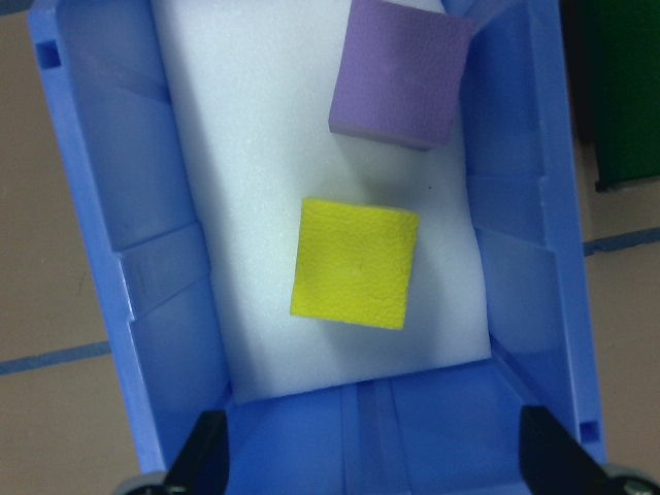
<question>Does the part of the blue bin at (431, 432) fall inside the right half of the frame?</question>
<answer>Yes.</answer>
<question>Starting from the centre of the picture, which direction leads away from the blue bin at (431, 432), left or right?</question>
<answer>Left.</answer>
